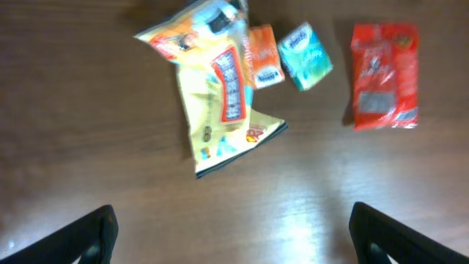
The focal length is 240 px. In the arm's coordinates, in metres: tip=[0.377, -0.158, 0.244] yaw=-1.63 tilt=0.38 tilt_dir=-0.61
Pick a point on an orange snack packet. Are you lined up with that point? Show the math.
Orange snack packet: at (267, 75)
Where the gripper would land: (199, 135)
Offset right in the image ≈ 0.091 m
Offset up in the image ≈ 0.080 m
Image right, in the arm's axes = (cos(yaw), sin(yaw)) = (cos(-1.63), sin(-1.63)) = (-0.059, -0.998)
Image up, in the arm's axes = (-sin(yaw), cos(yaw)) = (0.998, -0.059)
Move = offset right · image right + offset up · image up = 0.091 · (-0.059, -0.998) + 0.080 · (0.998, -0.059) = (0.074, -0.096) m
Goal = tip + move = (0.377, -0.158) + (0.074, -0.096) = (0.451, -0.254) m
Length of the move = √(0.074² + (-0.096)²) = 0.121 m
Lined up (within 0.02 m)? 0.121 ≥ 0.02, so no
